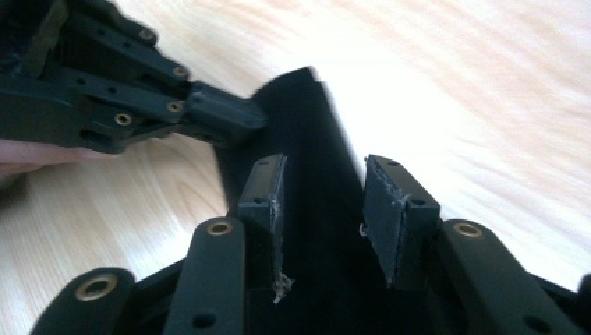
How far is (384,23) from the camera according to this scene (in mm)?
203

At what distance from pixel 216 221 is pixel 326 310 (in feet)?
0.242

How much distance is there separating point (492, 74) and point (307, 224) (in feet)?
0.456

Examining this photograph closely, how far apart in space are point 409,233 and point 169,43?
224 millimetres

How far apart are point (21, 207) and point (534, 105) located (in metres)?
0.309

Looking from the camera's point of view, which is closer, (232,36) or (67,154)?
(67,154)

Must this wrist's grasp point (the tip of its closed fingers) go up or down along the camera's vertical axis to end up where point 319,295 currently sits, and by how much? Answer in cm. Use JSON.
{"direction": "down", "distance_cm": 4.5}

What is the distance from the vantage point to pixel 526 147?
155 millimetres

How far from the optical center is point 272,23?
219 mm

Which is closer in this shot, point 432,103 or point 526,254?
point 526,254

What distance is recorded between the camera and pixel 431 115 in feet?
0.560

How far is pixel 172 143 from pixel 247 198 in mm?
131

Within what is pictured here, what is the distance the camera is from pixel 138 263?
16.2 centimetres

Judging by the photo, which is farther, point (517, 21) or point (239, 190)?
point (517, 21)

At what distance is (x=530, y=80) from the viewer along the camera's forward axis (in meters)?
0.170

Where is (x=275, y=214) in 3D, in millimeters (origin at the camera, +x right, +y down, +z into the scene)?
(-5, 12, 79)

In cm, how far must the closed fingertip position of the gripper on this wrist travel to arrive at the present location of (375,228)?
2.5

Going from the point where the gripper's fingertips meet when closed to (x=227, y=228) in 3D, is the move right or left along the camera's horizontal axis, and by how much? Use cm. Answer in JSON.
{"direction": "left", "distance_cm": 2.5}

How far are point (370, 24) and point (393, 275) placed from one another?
0.582 ft

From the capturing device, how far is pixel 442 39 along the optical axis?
0.624 feet

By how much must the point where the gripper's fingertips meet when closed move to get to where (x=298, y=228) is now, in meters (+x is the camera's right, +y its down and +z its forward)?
(-0.007, 0.021, 0.038)

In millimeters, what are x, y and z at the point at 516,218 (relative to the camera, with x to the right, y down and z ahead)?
(106, 24, 143)

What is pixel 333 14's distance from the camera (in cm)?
21.3

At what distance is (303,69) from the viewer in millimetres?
194

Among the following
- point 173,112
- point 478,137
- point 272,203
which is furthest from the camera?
point 478,137

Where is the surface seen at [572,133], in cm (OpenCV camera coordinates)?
(14.3, -1.8, 15.5)

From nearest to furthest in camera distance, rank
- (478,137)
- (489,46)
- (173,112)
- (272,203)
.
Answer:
(272,203), (173,112), (478,137), (489,46)
